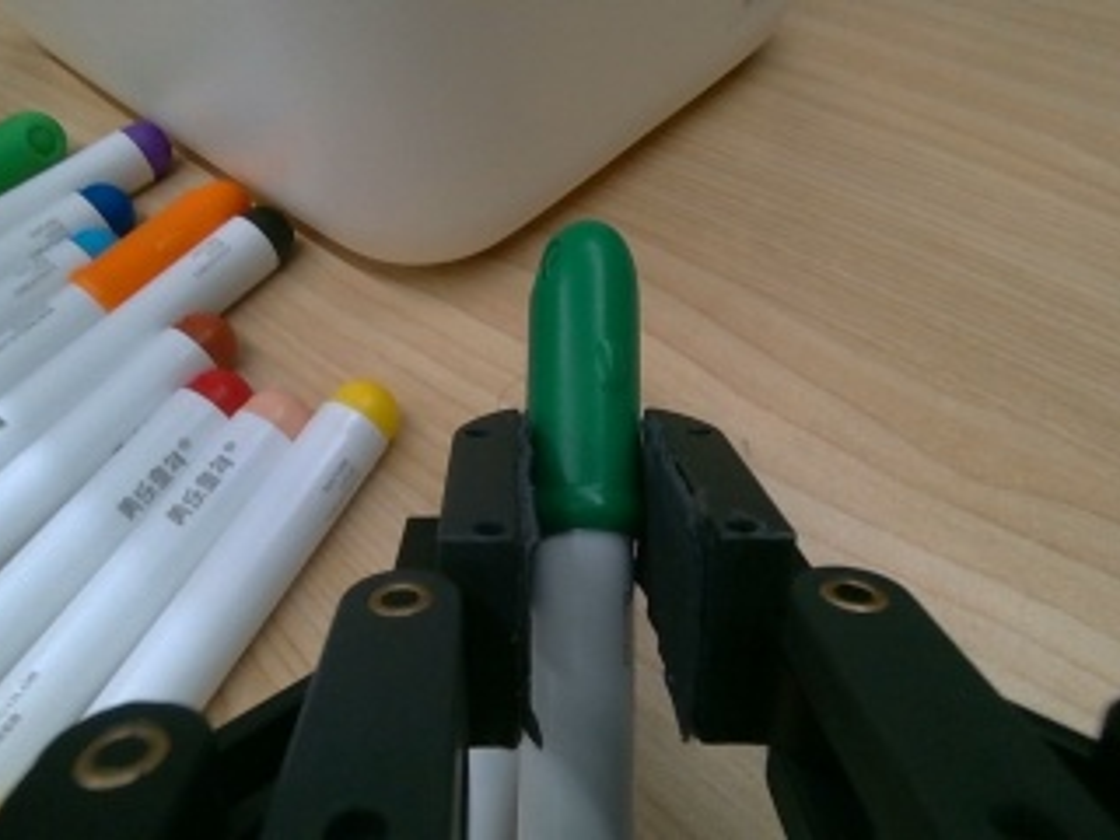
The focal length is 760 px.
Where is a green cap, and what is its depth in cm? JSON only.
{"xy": [579, 351], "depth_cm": 9.8}
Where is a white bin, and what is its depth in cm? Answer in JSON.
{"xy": [393, 106], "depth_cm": 14.0}
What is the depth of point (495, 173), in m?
0.164
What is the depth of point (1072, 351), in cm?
15.8
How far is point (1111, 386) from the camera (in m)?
0.152
